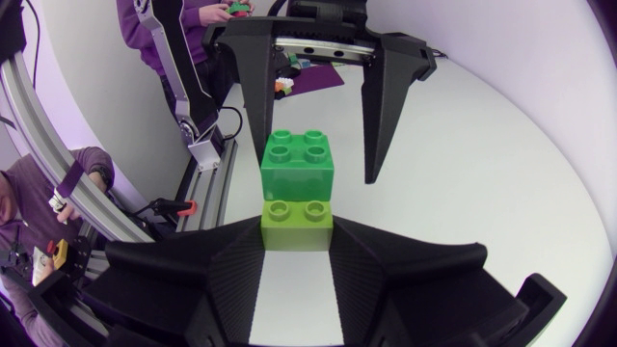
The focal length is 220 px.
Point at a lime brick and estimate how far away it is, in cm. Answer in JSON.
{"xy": [296, 221], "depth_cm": 9.7}
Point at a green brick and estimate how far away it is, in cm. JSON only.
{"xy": [300, 161], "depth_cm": 10.5}
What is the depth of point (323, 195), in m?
0.107
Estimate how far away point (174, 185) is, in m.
1.501
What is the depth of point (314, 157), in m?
0.101
